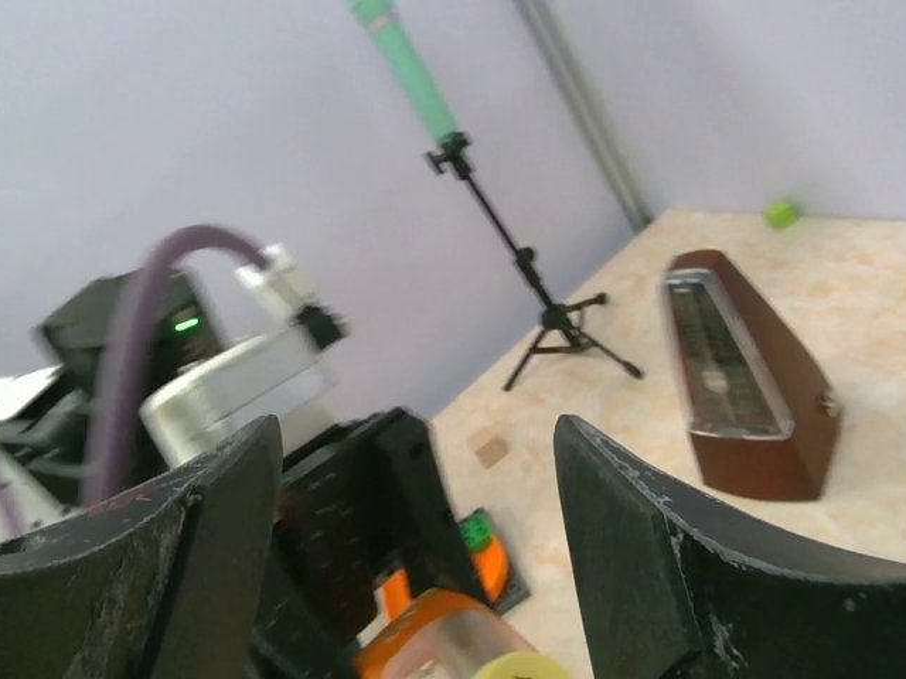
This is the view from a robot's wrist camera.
Right or left: which way to slide the gripper toward the metronome? Reply in plain English. Answer: Compared with the jaws, the metronome is off to the right.
How much farther forward along the approach axis is the metronome than the fingertips, in millimetres? Reply in plain English. Answer: The remaining forward travel before the fingers are even with the metronome is 171 mm.
